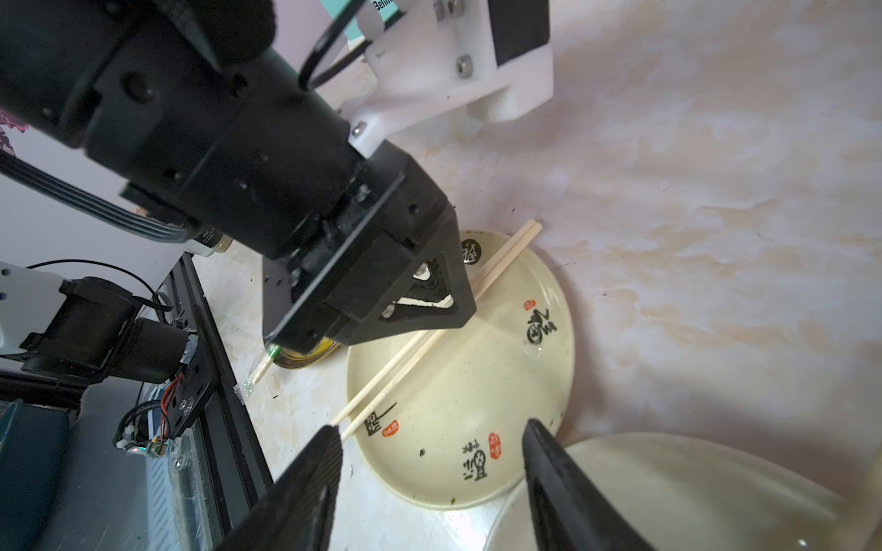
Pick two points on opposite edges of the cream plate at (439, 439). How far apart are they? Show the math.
True span ≈ 12.3 cm
Opposite edges: (400, 495), (569, 313)
Span in pixels = √((569 - 400)² + (495 - 313)²) = 248 px
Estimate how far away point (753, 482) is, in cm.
10.3
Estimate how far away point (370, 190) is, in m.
0.096
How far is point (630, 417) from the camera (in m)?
0.139
